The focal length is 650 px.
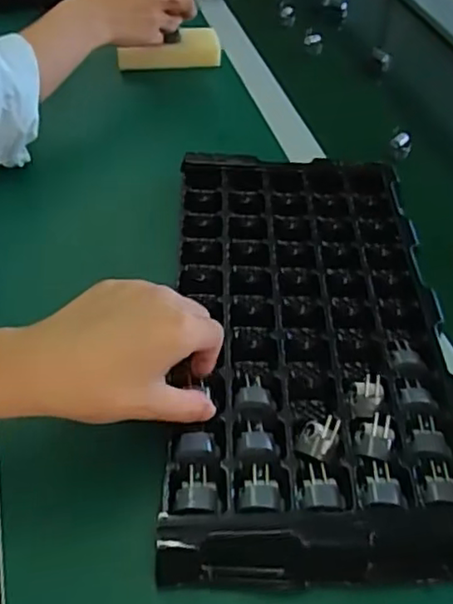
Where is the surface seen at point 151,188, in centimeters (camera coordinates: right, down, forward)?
(-8.0, -12.3, 69.3)

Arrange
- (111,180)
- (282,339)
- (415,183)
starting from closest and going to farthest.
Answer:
(282,339) → (111,180) → (415,183)

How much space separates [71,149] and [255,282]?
29.2cm

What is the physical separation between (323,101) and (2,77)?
2.549 ft

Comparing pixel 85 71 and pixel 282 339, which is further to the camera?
pixel 85 71

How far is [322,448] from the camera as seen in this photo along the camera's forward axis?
41.7 centimetres

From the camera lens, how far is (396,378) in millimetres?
452

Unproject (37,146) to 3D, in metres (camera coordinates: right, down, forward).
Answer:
(-0.197, -0.163, 0.679)

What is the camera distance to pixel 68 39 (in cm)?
61.9

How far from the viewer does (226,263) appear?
511mm

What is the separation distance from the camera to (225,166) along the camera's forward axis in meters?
0.594

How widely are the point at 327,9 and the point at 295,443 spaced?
28.18 inches

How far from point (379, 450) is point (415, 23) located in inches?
33.54

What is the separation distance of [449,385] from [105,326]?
0.237 m

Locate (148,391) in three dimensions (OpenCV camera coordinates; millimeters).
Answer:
(-44, 50, 378)

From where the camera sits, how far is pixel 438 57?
1.043 metres

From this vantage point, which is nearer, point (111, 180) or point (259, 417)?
point (259, 417)

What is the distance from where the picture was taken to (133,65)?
73.7 cm

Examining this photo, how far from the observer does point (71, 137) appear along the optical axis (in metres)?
0.687

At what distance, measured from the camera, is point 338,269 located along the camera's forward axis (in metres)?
0.540

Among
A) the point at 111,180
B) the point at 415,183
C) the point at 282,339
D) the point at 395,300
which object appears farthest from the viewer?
the point at 415,183

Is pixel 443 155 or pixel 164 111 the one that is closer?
pixel 164 111

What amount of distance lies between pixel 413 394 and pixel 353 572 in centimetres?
12.6
